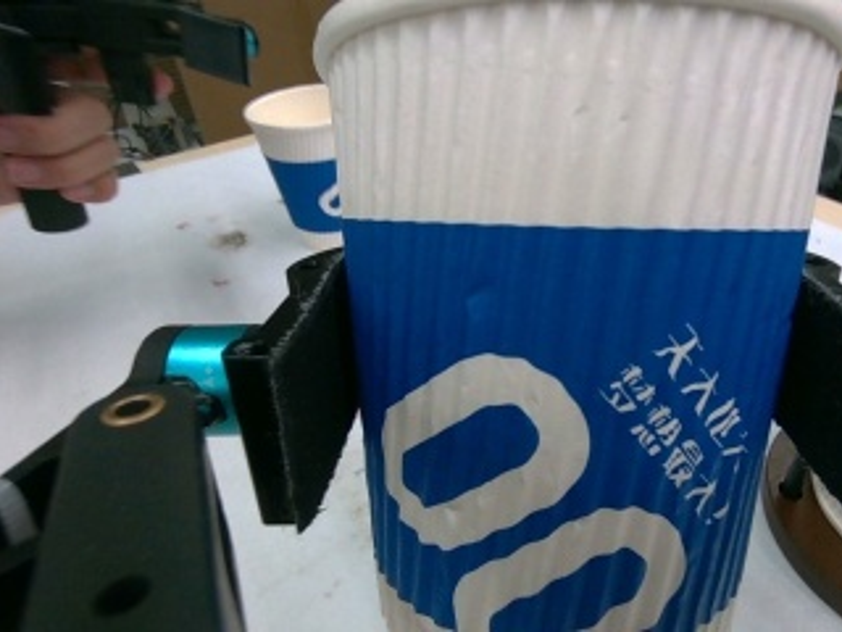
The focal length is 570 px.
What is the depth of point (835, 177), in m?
1.411
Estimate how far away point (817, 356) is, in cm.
8.3
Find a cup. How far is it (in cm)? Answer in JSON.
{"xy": [290, 151], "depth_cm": 33.6}
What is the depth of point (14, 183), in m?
0.261
